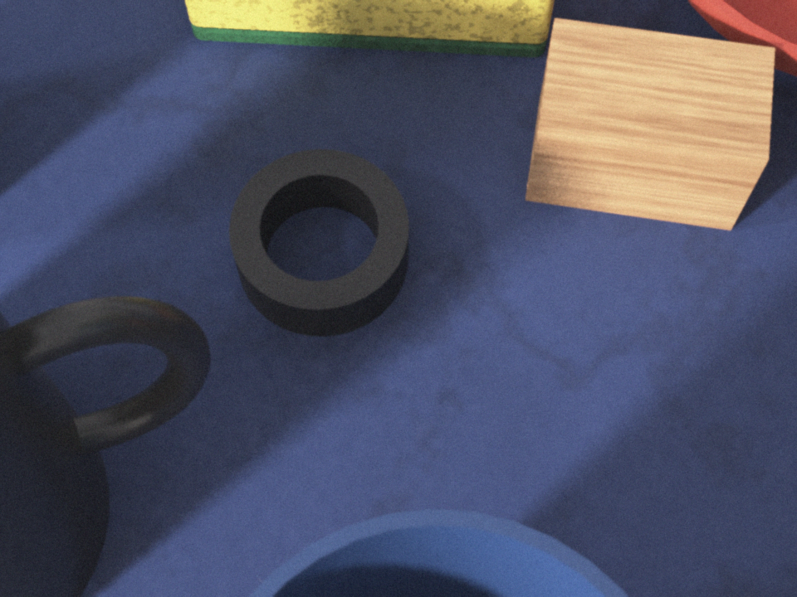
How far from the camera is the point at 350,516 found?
32.4 cm

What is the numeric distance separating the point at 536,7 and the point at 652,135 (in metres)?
0.059

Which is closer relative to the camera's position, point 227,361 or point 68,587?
point 68,587

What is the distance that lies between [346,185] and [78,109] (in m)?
0.090

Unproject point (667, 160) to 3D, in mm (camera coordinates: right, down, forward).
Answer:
(71, -36, 329)

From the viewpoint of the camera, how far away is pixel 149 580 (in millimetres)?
318

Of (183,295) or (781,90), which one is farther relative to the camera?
(781,90)

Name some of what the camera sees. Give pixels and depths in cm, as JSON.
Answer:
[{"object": "block", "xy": [651, 123], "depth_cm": 32.5}]

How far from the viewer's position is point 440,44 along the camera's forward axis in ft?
1.236

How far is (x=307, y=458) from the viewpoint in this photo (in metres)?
0.331

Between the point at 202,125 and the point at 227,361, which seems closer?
the point at 227,361

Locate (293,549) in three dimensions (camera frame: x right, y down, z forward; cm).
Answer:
(-2.7, 6.4, 32.1)

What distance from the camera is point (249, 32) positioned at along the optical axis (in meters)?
0.378

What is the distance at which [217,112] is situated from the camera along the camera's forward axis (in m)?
0.373

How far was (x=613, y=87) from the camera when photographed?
32.9cm

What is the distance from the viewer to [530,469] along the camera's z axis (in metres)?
0.329

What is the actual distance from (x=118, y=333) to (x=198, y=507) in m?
0.085

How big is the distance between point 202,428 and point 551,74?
0.132 meters
